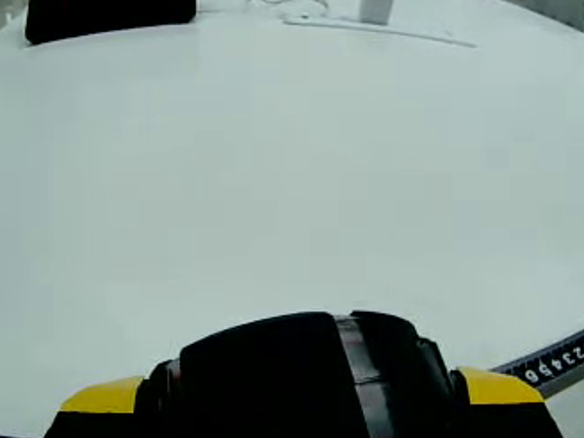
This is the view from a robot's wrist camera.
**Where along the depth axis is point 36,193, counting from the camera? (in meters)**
0.202

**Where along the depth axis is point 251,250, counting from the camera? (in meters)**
0.194

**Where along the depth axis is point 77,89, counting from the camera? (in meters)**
0.287

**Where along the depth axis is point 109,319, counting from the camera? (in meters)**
0.158

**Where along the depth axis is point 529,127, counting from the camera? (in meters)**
0.330

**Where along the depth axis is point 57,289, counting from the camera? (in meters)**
0.163

